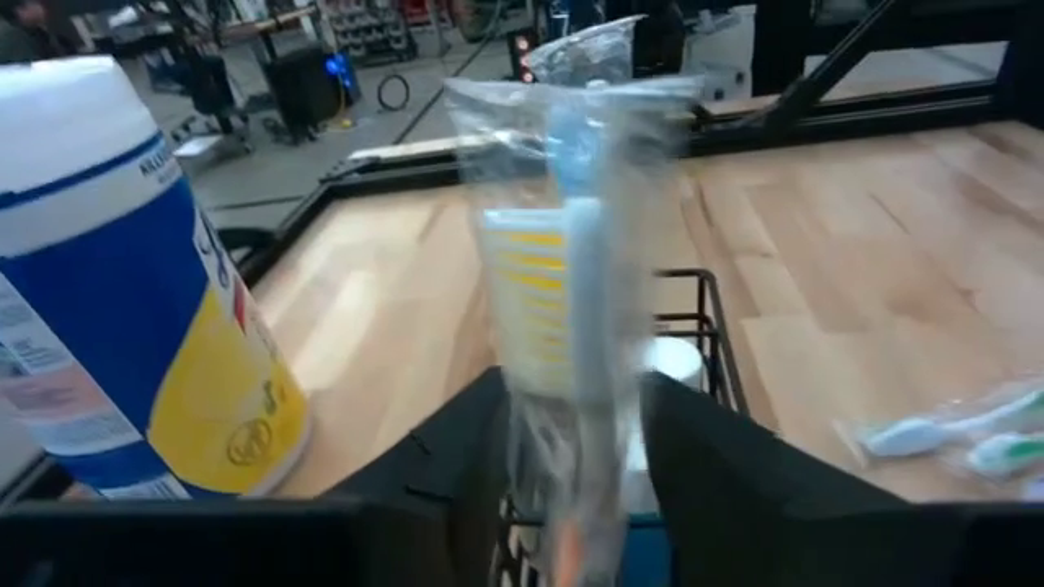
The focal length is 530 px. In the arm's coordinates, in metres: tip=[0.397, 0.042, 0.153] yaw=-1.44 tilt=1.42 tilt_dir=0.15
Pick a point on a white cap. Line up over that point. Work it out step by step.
White cap: pixel (74, 113)
Spot straight below the gripper: below the picture
Error right in the picture ≈ -0.166 m
Error up in the picture ≈ 0.111 m
Picture right, in the arm's axes = (cos(yaw), sin(yaw)) = (cos(-1.44), sin(-1.44)) = (0.130, -0.991)
Picture up, in the arm's axes = (-sin(yaw), cos(yaw)) = (0.991, 0.130)
Move = error right × picture right + error up × picture up = -0.166 × (0.130, -0.991) + 0.111 × (0.991, 0.130) = (0.088, 0.179) m
Goal = tip + move = (0.397, 0.042) + (0.088, 0.179) = (0.485, 0.221) m
Length of the move = √(0.088² + 0.179²) = 0.199 m
Lined up already (within 0.02 m)? 0.199 ≥ 0.02, so no
